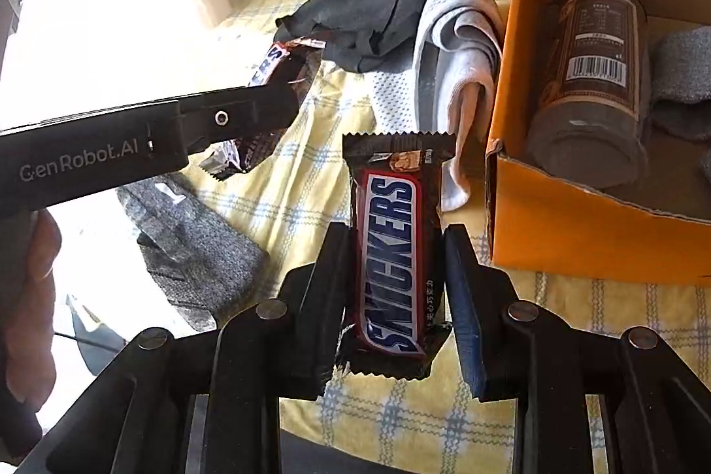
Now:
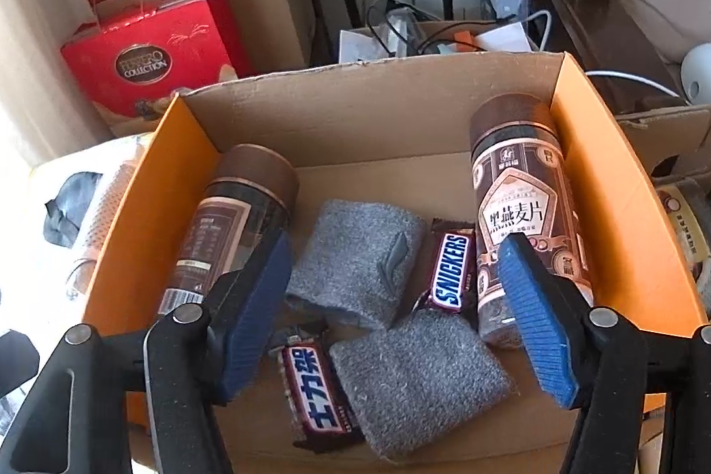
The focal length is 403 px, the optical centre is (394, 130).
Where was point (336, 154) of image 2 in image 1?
[656, 5]
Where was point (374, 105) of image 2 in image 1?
out of view
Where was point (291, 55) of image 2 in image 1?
out of view
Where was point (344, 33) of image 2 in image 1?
out of view
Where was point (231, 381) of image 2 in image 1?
on the gripper
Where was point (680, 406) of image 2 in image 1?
on the gripper
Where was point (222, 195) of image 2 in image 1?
out of view
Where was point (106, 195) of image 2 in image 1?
out of view
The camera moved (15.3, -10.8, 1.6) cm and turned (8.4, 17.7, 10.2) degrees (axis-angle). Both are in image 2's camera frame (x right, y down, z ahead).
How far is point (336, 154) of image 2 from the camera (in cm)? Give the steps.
Match in image 1: (656, 5)
Lens distortion: too large to triangulate
Depth by eye ≈ 32.4 cm
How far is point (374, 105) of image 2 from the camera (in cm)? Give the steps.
Match in image 1: out of view, so can't triangulate
Depth by eye ≈ 29.5 cm
